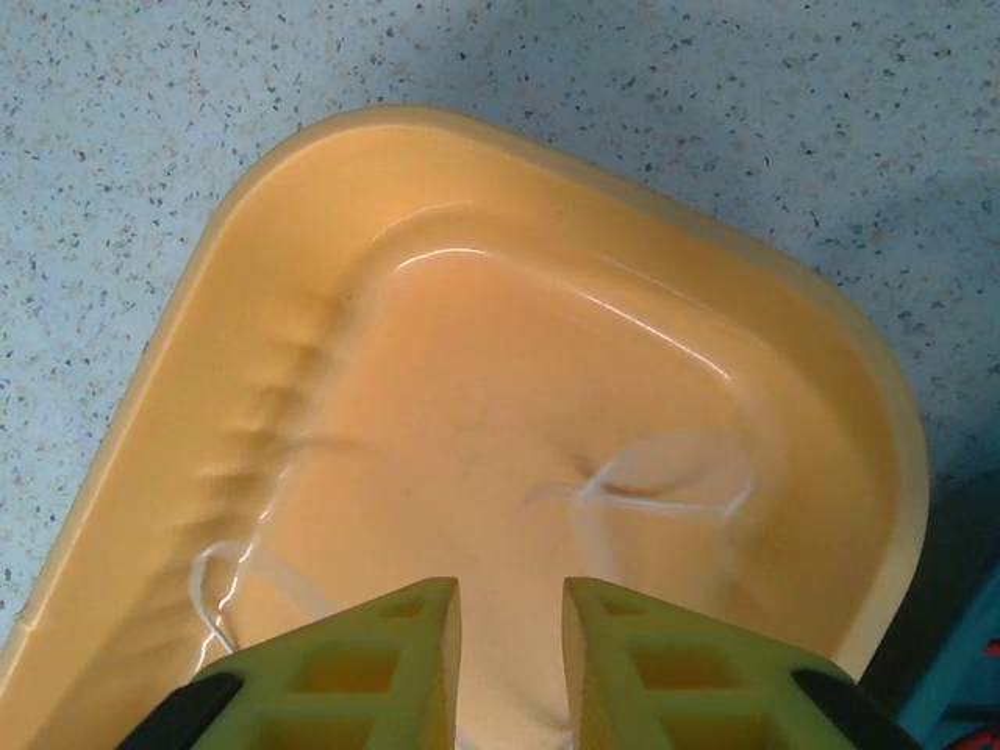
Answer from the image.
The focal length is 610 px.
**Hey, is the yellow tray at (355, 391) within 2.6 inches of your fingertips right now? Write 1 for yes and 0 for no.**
0

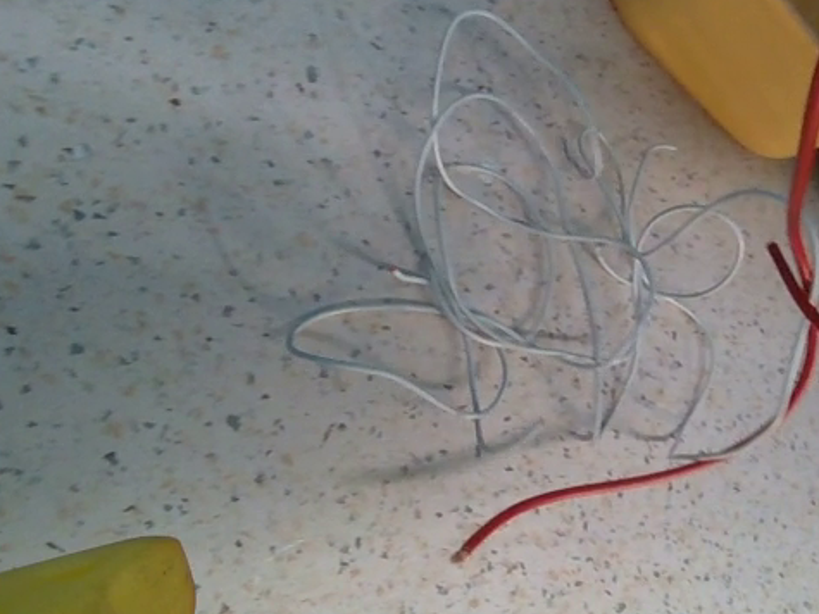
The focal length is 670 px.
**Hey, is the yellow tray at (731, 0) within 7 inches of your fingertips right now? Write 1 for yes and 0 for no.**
0

